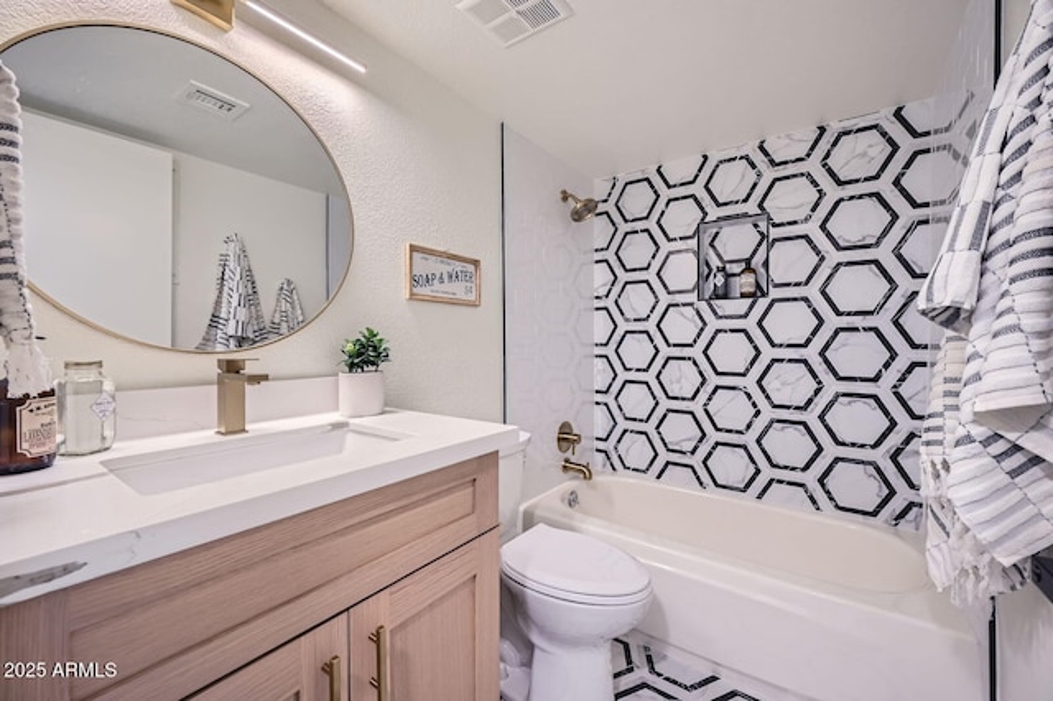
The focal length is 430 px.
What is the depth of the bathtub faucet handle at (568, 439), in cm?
238.3
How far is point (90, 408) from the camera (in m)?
0.82
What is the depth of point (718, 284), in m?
2.33
